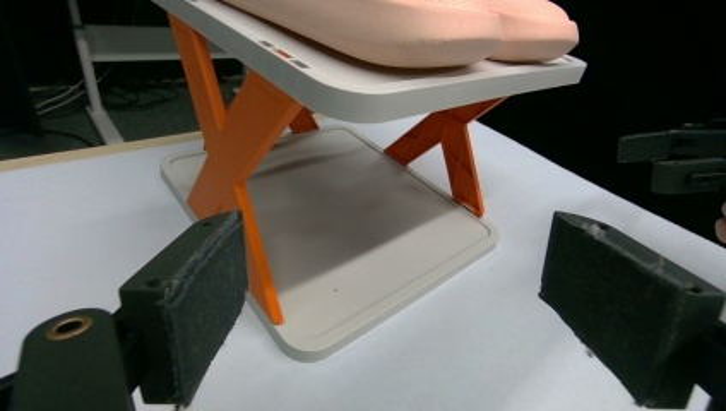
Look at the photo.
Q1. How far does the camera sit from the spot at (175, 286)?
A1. 6.4 cm.

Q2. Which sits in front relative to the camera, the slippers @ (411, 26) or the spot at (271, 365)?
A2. The slippers @ (411, 26).

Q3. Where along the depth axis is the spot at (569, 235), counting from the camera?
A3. 8.8 cm.

